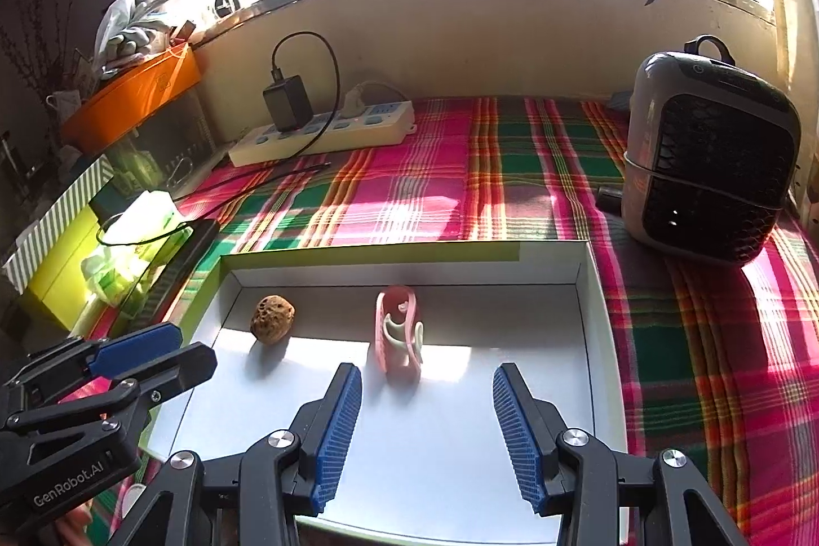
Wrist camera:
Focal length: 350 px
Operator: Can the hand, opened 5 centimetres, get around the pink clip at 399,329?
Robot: Yes.
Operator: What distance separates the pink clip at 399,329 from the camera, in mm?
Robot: ~178 millimetres.
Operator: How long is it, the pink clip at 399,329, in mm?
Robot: ~47 millimetres.
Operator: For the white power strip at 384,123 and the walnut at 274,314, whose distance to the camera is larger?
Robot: The white power strip.
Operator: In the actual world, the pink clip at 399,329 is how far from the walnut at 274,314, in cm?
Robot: ~7.5 centimetres.
